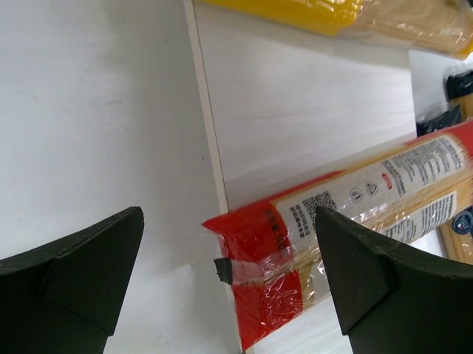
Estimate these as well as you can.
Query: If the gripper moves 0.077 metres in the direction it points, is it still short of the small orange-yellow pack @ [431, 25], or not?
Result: Yes
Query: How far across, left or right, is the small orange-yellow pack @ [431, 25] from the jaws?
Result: Right: 16.6 centimetres
